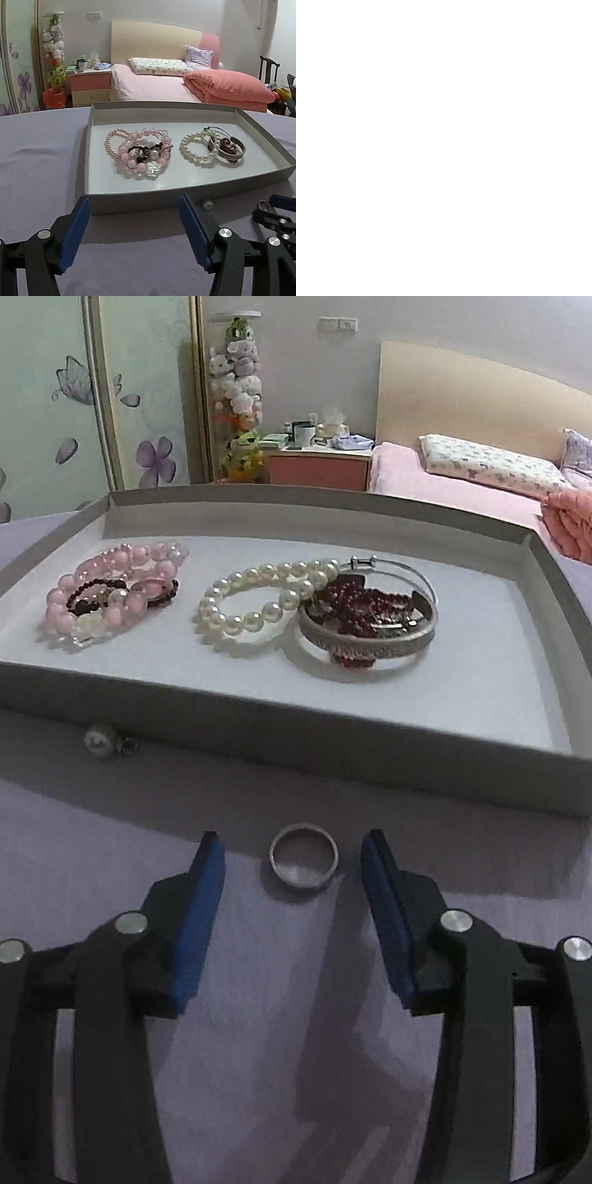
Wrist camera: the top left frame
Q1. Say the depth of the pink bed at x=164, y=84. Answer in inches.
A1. 58.8 in

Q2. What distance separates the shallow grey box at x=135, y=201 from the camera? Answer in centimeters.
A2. 16.0 cm

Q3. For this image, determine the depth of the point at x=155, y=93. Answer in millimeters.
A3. 1296 mm

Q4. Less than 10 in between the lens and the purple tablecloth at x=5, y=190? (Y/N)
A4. Y

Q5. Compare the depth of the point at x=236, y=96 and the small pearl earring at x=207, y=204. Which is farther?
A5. the point at x=236, y=96

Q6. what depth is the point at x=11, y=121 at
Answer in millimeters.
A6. 297 mm

